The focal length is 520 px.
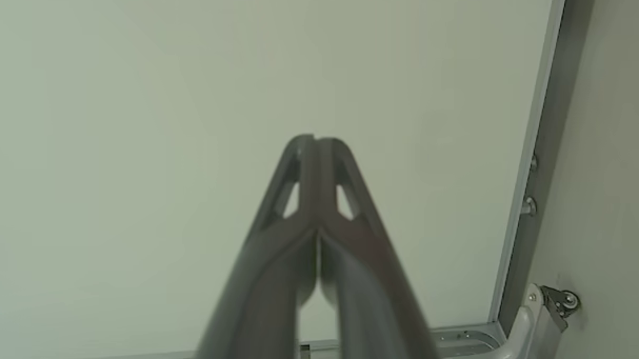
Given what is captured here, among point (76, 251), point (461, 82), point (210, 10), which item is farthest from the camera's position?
point (76, 251)

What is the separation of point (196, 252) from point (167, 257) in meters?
0.055

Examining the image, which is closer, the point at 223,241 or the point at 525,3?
the point at 525,3

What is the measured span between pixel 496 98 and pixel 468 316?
1.678ft

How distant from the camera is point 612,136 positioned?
30.62 inches

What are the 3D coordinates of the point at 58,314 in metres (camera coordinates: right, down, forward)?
(-0.513, 0.263, 1.032)

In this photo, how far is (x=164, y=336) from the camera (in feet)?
3.584

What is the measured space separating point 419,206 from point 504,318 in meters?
0.382

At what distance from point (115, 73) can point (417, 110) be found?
478 mm

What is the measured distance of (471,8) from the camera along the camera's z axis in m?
0.744

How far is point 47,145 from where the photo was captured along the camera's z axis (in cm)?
81.6

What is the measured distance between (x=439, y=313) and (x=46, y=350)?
812mm

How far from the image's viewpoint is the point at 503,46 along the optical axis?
78.6 cm

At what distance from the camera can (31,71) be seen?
2.432 ft

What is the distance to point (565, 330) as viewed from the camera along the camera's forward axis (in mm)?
987

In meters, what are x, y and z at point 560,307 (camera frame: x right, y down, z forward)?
(0.404, 0.212, 0.913)

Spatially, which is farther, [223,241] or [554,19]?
[223,241]

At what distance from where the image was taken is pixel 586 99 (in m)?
0.828

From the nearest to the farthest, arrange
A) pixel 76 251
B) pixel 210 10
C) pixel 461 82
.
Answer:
1. pixel 210 10
2. pixel 461 82
3. pixel 76 251

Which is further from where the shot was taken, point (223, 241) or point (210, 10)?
point (223, 241)

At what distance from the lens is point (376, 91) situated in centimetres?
81.2

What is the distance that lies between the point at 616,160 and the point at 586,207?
0.391 feet

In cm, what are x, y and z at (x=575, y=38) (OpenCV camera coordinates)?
(41.9, -23.0, 83.3)
